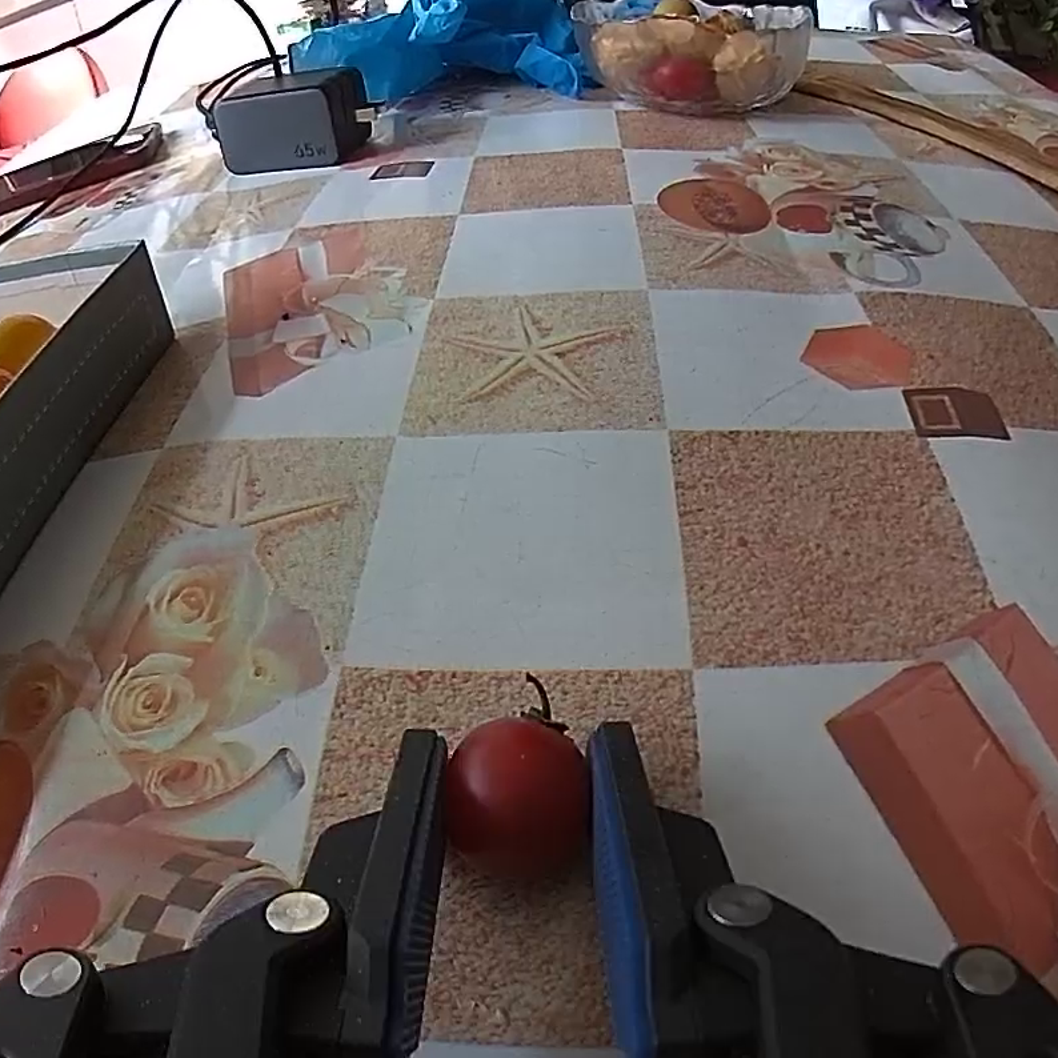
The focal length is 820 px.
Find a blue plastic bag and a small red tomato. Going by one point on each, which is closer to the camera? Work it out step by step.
Blue plastic bag: at (491, 28), depth ≈ 38.8 cm
Small red tomato: at (513, 780), depth ≈ 10.5 cm
Comparison: 10.5 < 38.8
Closer to the camera: small red tomato
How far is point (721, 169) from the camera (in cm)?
29.3
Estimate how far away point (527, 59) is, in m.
0.373
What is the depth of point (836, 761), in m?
0.123
